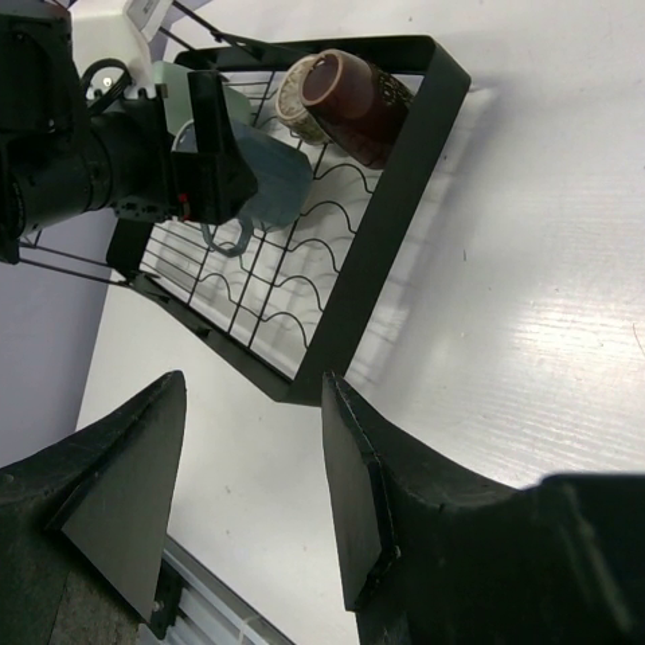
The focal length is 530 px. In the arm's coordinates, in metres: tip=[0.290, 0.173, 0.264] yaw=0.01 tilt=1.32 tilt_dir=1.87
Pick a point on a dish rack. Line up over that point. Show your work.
Dish rack: at (281, 309)
Going straight down, the gripper lands at: (582, 438)
Error right in the picture ≈ -0.237 m
Error up in the picture ≈ 0.135 m
Picture right, in the arm's axes = (cos(yaw), sin(yaw)) = (cos(0.01), sin(0.01)) = (1.000, 0.010)
Picture up, in the arm's axes = (-sin(yaw), cos(yaw)) = (-0.010, 1.000)
Move = error right * picture right + error up * picture up = -0.237 * (1.000, 0.010) + 0.135 * (-0.010, 1.000) = (-0.238, 0.133) m
New position = tip + move = (0.290, 0.173) + (-0.238, 0.133) = (0.052, 0.306) m
Length of the move = sqrt((-0.238)^2 + 0.133^2) = 0.273 m
Lined up to begin with (within 0.02 m)? 0.273 >= 0.02, so no
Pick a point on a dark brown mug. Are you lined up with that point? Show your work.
Dark brown mug: at (359, 104)
Going straight down, the gripper lands at: (582, 438)
Error right in the picture ≈ -0.076 m
Error up in the picture ≈ 0.233 m
Picture right, in the arm's axes = (cos(yaw), sin(yaw)) = (cos(0.01), sin(0.01)) = (1.000, 0.010)
Picture up, in the arm's axes = (-sin(yaw), cos(yaw)) = (-0.010, 1.000)
Move = error right * picture right + error up * picture up = -0.076 * (1.000, 0.010) + 0.233 * (-0.010, 1.000) = (-0.078, 0.232) m
New position = tip + move = (0.290, 0.173) + (-0.078, 0.232) = (0.212, 0.405) m
Length of the move = sqrt((-0.078)^2 + 0.232^2) = 0.245 m
Lined up (within 0.02 m)? 0.245 >= 0.02, so no
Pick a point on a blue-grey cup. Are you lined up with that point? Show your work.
Blue-grey cup: at (281, 168)
Going straight down, the gripper lands at: (582, 438)
Error right in the picture ≈ -0.182 m
Error up in the picture ≈ 0.243 m
Picture right, in the arm's axes = (cos(yaw), sin(yaw)) = (cos(0.01), sin(0.01)) = (1.000, 0.010)
Picture up, in the arm's axes = (-sin(yaw), cos(yaw)) = (-0.010, 1.000)
Move = error right * picture right + error up * picture up = -0.182 * (1.000, 0.010) + 0.243 * (-0.010, 1.000) = (-0.184, 0.241) m
New position = tip + move = (0.290, 0.173) + (-0.184, 0.241) = (0.106, 0.414) m
Length of the move = sqrt((-0.184)^2 + 0.241^2) = 0.303 m
Lined up (within 0.02 m)? 0.303 >= 0.02, so no
